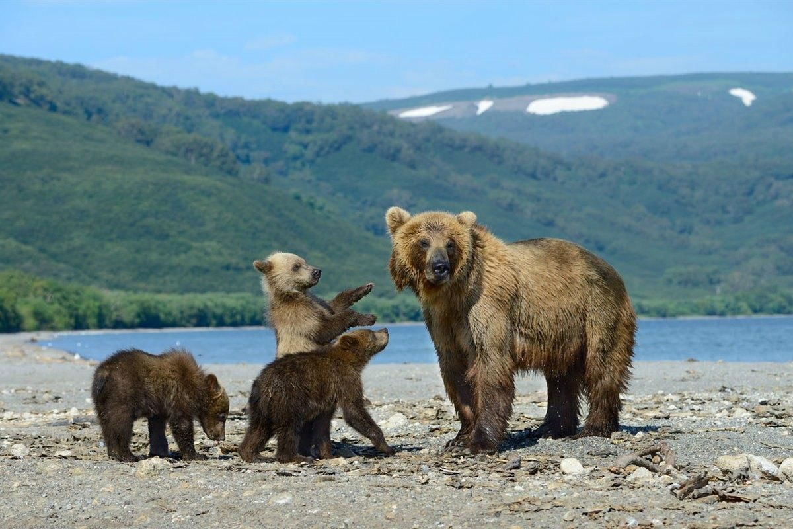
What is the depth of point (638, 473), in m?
15.281
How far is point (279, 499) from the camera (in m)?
14.539
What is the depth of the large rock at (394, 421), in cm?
2232.8
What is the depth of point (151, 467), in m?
16.578
